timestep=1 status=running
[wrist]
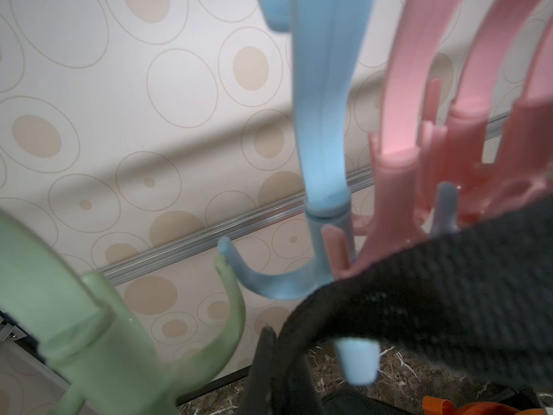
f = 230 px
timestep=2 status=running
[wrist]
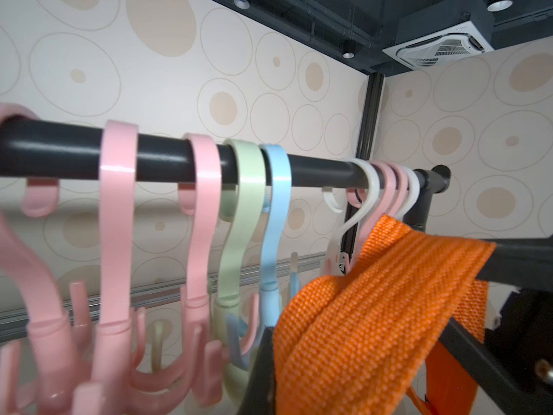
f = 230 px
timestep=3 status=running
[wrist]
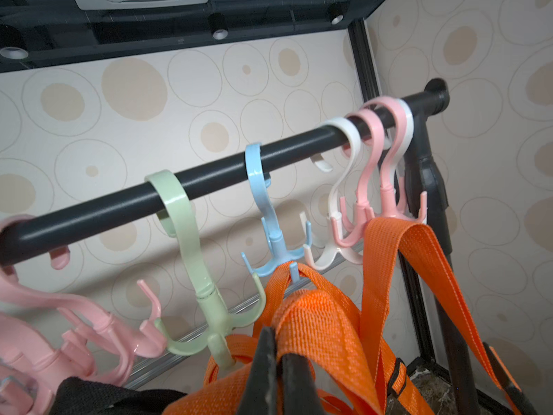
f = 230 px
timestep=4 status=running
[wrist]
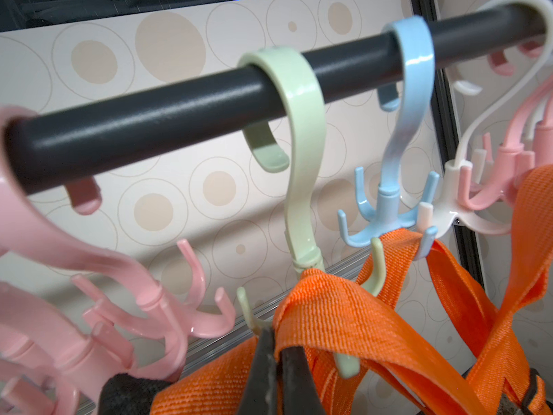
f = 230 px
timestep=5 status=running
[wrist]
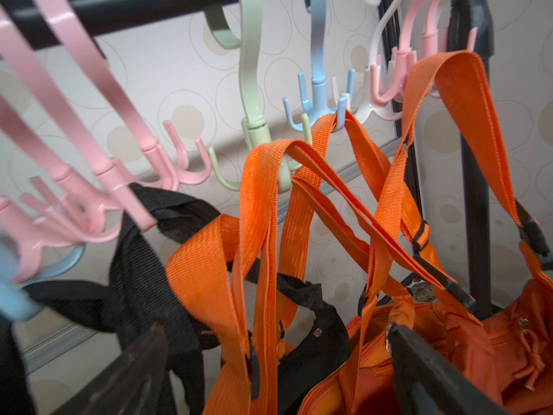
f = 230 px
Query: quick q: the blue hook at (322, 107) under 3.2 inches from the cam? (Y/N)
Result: N
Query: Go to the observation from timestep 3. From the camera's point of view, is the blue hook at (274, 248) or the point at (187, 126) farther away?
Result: Of the point at (187, 126) and the blue hook at (274, 248), the more distant from the viewpoint is the point at (187, 126).
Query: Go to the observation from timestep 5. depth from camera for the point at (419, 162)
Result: The camera's distance to the point at (419, 162) comes out to 27.2 inches.
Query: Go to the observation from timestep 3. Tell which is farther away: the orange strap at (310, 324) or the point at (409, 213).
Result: Of the two, the orange strap at (310, 324) and the point at (409, 213), the farther is the point at (409, 213).
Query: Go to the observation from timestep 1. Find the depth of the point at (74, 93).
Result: Seen from the camera, the point at (74, 93) lies at a depth of 13.0 inches.
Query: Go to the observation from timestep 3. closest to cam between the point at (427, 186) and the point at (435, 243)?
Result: In the depth comparison of the point at (427, 186) and the point at (435, 243), the closer one is the point at (435, 243).
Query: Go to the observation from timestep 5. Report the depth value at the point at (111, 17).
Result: The estimated depth of the point at (111, 17) from the camera is 4.3 inches.
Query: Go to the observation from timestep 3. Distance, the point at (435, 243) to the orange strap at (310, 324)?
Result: The estimated distance from the orange strap at (310, 324) to the point at (435, 243) is 5.4 inches.
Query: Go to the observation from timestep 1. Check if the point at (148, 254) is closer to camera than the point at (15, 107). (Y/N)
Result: N
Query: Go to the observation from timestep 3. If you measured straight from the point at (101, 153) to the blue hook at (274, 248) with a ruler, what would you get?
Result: The point at (101, 153) and the blue hook at (274, 248) sit about 15.5 inches from each other.
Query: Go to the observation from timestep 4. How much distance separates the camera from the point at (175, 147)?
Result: The point at (175, 147) appears at a camera distance of 2.9 inches.
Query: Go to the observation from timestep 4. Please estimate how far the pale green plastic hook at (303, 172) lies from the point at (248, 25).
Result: The straight-line distance between the pale green plastic hook at (303, 172) and the point at (248, 25) is 17.6 inches.
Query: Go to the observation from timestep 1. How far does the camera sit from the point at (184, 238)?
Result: The picture puts the point at (184, 238) at a depth of 18.0 inches.
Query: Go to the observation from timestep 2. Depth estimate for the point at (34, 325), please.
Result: By my estimate, the point at (34, 325) is 3.6 inches from the camera.
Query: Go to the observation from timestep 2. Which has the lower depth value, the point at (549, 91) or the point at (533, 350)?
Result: Comparing the point at (549, 91) with the point at (533, 350), the nearer to the camera is the point at (533, 350).
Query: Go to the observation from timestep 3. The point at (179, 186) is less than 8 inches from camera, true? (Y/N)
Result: Y
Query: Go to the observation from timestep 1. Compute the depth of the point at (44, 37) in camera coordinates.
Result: By my estimate, the point at (44, 37) is 11.8 inches from the camera.
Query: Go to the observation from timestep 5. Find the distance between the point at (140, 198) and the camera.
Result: The distance from the camera to the point at (140, 198) is 4.8 inches.
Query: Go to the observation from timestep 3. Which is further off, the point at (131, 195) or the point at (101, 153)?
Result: Seen from the camera, of the point at (131, 195) and the point at (101, 153) the further one is the point at (101, 153).
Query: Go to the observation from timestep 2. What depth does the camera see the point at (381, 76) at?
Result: The z-distance from the camera to the point at (381, 76) is 25.9 inches.
